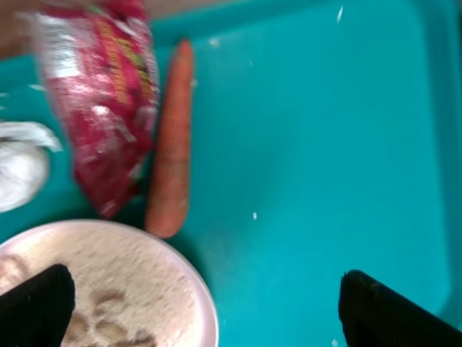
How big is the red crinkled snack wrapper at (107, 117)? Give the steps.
Physical size ~ 12.3 cm
Edge pixels: (86, 6), (124, 203)
Size in pixels = sqrt((124 - 86)**2 + (203 - 6)**2) = 201 px
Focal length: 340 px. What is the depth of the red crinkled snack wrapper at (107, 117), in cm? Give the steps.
Depth = focal length * physical size / size in pixels = 340 * 12.3 / 201 = 20.8 cm
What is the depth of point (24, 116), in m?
0.236
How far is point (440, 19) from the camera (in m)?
0.232
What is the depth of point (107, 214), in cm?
22.4
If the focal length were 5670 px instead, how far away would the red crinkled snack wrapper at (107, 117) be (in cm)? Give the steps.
Depth = focal length * physical size / size in pixels = 5670 * 12.3 / 201 = 347.0 cm
